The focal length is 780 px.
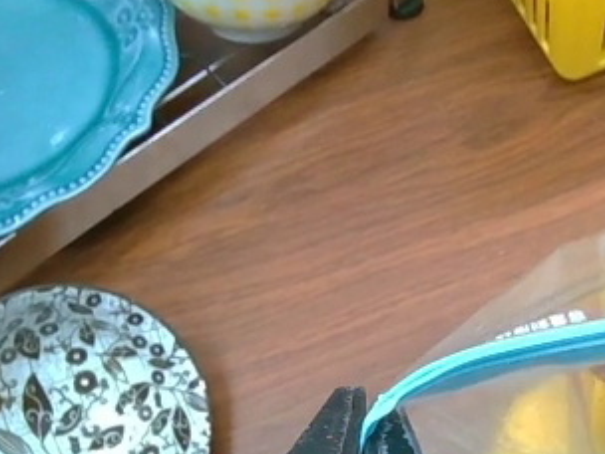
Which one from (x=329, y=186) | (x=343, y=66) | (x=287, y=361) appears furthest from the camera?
(x=343, y=66)

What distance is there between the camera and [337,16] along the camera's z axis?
1.355 feet

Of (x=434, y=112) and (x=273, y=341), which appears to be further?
(x=434, y=112)

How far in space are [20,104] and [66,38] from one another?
4.5cm

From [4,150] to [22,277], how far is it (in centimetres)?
6.4

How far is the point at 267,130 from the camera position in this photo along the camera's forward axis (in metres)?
0.446

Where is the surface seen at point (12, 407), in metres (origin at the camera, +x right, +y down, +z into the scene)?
(-0.127, 0.081, 0.359)

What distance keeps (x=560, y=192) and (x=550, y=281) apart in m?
0.054

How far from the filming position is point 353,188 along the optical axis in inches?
16.39

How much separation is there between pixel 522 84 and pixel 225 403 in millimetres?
233

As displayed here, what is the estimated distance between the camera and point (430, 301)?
0.376 meters

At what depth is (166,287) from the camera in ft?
1.353

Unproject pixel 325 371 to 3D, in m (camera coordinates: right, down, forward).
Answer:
(0.011, 0.069, 0.371)

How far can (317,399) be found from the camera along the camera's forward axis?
365mm

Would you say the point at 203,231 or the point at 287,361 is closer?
the point at 287,361

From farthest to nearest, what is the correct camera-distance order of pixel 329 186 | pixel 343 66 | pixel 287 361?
pixel 343 66 > pixel 329 186 > pixel 287 361

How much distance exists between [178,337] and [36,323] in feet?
0.196

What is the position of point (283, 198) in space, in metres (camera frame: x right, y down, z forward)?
(-0.009, -0.015, 0.423)

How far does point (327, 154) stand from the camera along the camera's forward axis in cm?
43.0

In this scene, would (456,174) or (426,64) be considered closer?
(456,174)

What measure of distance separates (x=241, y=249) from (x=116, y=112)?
0.296ft

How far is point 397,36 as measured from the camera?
1.504ft

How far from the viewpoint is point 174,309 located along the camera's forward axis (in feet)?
1.328
